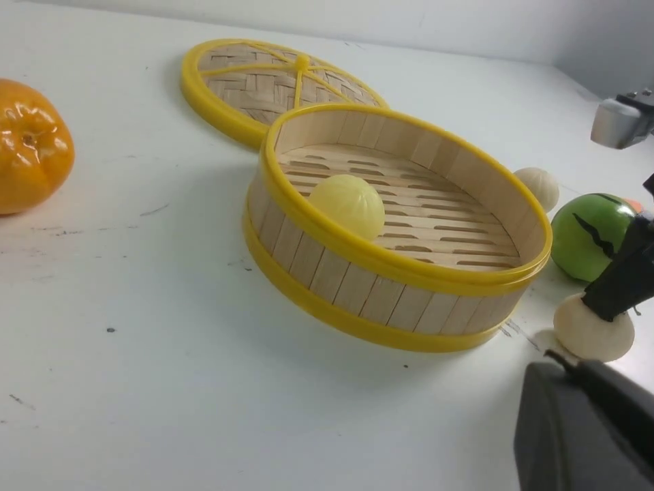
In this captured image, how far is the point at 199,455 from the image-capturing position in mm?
294

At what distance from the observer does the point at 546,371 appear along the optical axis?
0.11m

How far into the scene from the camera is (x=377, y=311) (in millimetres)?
382

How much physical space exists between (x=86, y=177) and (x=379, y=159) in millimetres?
235

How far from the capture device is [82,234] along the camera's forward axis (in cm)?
38.7

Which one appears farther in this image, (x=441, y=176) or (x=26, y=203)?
(x=441, y=176)

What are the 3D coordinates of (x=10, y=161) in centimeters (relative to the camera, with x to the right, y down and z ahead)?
(-17.5, -4.6, 34.3)

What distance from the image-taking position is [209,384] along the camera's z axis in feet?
1.07

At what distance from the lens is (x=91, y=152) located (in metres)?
0.46

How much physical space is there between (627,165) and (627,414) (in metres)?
0.83

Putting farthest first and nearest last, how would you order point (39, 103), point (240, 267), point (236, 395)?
1. point (240, 267)
2. point (39, 103)
3. point (236, 395)

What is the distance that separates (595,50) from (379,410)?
1058 mm

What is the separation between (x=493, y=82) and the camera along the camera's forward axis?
37.55 inches

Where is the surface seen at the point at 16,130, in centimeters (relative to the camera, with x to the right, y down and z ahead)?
(-17.4, -6.4, 34.8)

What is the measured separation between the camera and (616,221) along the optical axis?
487 mm

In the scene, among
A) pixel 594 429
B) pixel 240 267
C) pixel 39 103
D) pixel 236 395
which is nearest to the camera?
pixel 594 429

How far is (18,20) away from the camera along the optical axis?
59.8cm

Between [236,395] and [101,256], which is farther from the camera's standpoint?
[101,256]

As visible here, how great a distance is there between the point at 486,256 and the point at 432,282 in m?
0.11

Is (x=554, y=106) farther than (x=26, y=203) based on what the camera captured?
Yes

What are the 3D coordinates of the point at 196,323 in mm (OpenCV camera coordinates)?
(-76, 46, 359)

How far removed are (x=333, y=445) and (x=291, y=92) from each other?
0.36m

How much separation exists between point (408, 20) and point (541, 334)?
1.968 ft
